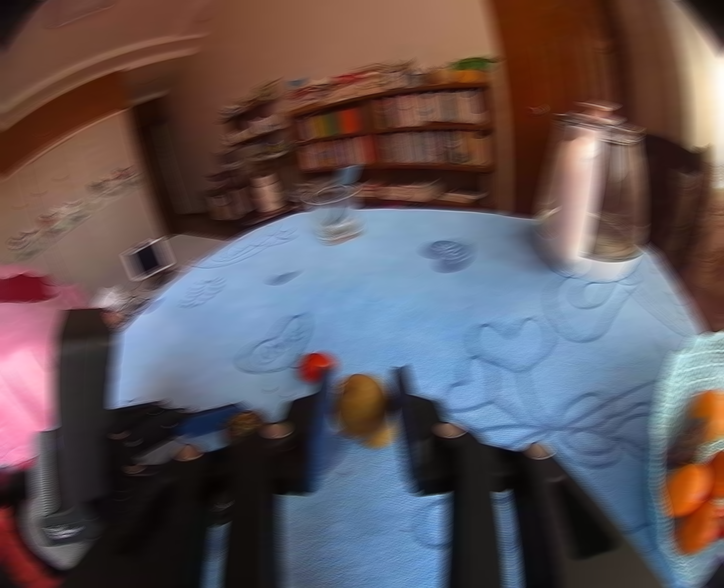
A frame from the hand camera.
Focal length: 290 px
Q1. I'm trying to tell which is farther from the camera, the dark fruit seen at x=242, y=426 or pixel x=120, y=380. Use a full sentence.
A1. Looking at the dark fruit seen at x=242, y=426 and pixel x=120, y=380, the one further back is pixel x=120, y=380.

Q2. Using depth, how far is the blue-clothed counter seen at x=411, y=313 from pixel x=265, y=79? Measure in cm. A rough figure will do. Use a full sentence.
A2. The actual distance between the blue-clothed counter seen at x=411, y=313 and pixel x=265, y=79 is close to 300 cm.

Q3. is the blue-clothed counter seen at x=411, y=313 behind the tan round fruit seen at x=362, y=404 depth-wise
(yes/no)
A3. Yes

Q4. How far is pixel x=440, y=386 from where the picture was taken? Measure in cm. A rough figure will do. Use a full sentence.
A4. The range from the camera to pixel x=440, y=386 is 21 cm.

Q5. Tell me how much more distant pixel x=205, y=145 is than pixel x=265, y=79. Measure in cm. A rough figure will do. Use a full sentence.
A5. The depth of pixel x=205, y=145 exceeds that of pixel x=265, y=79 by 104 cm.

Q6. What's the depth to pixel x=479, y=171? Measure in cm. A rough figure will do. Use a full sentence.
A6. Measured from the camera, pixel x=479, y=171 is 161 cm away.

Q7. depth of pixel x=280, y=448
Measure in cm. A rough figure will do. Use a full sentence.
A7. The camera sees pixel x=280, y=448 at a depth of 7 cm.

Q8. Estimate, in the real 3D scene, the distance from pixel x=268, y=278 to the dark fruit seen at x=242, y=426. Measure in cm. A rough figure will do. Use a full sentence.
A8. From pixel x=268, y=278 to the dark fruit seen at x=242, y=426 it is 24 cm.

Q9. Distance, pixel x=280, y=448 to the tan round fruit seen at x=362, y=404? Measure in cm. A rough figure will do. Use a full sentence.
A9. The direct distance between pixel x=280, y=448 and the tan round fruit seen at x=362, y=404 works out to 5 cm.

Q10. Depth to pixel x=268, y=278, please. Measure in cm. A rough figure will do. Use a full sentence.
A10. From the lens, pixel x=268, y=278 is about 39 cm away.

